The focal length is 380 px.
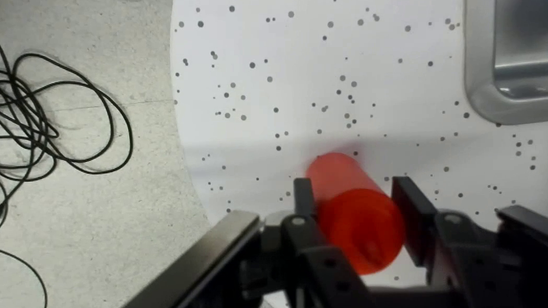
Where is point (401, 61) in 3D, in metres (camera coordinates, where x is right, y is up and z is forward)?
(0.069, 0.050, 0.206)

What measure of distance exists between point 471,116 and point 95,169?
819mm

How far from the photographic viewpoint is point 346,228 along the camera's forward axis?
136 millimetres

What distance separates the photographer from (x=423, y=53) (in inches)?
8.01

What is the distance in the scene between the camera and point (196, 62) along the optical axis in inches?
8.57

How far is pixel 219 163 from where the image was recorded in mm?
232

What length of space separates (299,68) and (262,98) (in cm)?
2.7

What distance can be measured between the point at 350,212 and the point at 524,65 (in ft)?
0.672

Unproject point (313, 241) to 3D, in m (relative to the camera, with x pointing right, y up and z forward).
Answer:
(0.012, -0.026, 0.111)

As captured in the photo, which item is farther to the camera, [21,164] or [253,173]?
[21,164]

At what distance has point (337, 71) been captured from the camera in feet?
0.691

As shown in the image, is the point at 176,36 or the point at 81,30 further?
the point at 81,30

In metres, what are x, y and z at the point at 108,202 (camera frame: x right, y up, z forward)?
(-0.368, -0.108, 0.874)

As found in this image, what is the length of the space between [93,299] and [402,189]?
3.261 feet

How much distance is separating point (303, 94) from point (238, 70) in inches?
1.51

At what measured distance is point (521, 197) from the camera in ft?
0.717

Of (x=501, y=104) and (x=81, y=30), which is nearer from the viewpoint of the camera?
(x=501, y=104)

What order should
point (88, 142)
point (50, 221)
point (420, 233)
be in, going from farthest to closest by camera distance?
point (50, 221) → point (88, 142) → point (420, 233)

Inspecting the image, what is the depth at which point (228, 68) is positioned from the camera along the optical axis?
0.710 feet

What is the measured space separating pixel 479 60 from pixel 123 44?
2.387 ft

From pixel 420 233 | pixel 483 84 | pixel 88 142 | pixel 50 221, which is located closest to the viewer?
pixel 420 233

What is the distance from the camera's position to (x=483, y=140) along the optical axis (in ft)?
0.696

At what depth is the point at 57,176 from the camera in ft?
2.853
